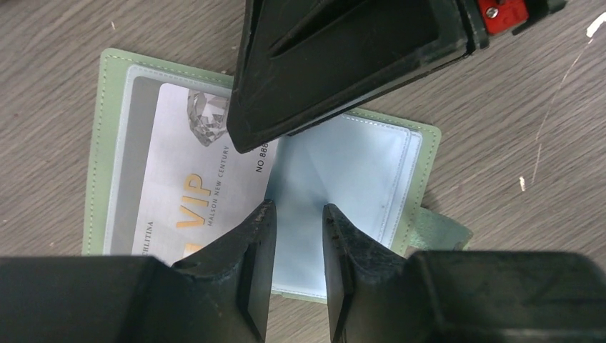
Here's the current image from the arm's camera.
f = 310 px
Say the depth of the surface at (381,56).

7.4 centimeters

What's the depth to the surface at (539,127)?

15.8 centimeters

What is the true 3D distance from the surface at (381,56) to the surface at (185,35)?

10.2 centimeters

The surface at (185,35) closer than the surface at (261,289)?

no

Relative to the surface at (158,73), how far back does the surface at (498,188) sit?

2.3 centimeters

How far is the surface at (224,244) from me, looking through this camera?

9.1 centimeters

